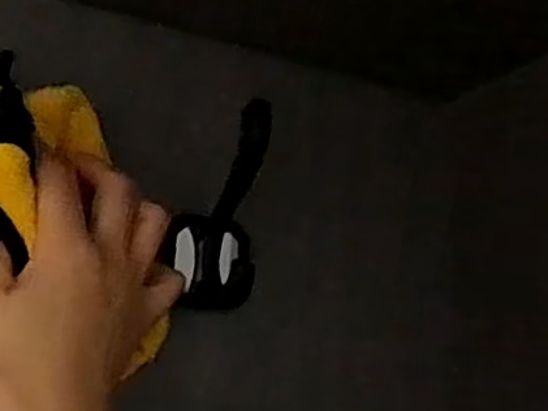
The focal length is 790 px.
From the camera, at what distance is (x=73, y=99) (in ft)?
1.352

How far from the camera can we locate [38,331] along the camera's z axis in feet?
1.064

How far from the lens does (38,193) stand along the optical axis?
354 millimetres

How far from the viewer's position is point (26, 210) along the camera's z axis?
0.347 m

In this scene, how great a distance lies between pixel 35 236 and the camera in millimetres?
347

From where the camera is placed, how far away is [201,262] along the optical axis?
1.506 ft

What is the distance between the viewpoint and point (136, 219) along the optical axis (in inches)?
15.19

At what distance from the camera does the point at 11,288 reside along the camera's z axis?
342 millimetres

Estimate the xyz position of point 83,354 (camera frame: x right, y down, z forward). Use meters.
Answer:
(-0.082, 0.064, 0.330)

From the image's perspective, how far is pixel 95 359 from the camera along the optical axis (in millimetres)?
337
